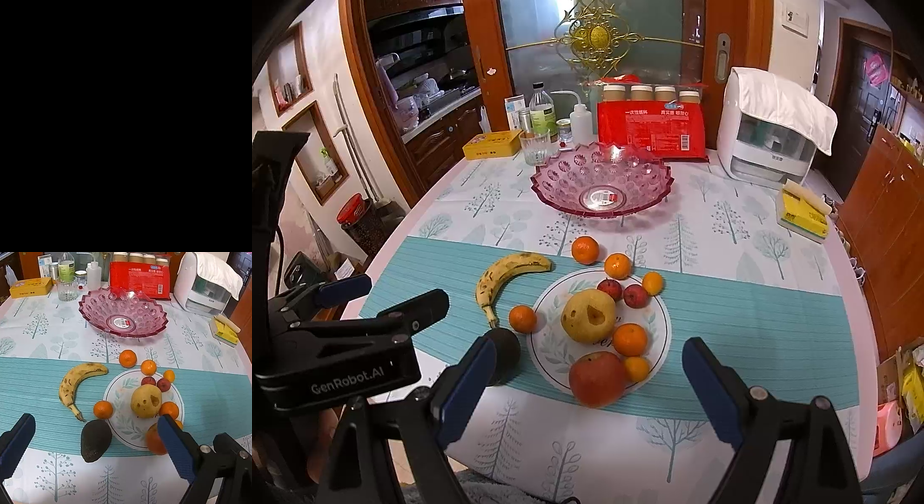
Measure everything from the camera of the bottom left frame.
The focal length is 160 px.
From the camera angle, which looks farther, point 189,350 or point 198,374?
point 189,350

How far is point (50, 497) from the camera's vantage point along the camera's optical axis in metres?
0.210

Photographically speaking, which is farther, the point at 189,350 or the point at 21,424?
the point at 189,350

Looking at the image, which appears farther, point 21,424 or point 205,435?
point 205,435

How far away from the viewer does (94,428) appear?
0.855 feet

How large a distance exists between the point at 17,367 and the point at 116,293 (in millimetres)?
423

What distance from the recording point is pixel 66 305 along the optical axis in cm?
50.9

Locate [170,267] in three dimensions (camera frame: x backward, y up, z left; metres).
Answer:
(-0.630, 0.544, -0.256)

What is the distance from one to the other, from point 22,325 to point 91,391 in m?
0.339

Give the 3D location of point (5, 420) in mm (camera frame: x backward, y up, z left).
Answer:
(-261, -101, 261)

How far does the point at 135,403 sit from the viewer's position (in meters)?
0.308

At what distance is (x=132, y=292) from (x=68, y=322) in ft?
0.851

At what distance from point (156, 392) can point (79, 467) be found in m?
0.214

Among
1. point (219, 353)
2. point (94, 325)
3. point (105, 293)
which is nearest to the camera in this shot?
point (94, 325)

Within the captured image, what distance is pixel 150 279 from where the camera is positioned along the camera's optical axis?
0.548m

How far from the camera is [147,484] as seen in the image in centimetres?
26.7

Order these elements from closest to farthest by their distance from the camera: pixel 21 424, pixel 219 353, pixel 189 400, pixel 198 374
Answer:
pixel 21 424, pixel 189 400, pixel 198 374, pixel 219 353

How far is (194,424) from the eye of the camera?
36.1 centimetres

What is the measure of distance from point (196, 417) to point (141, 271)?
1.779 ft

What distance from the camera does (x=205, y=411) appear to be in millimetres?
388

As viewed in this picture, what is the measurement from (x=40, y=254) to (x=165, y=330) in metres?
0.675

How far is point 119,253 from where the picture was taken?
0.454 m

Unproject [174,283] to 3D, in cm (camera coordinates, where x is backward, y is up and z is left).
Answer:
(-70.5, 49.4, -28.5)
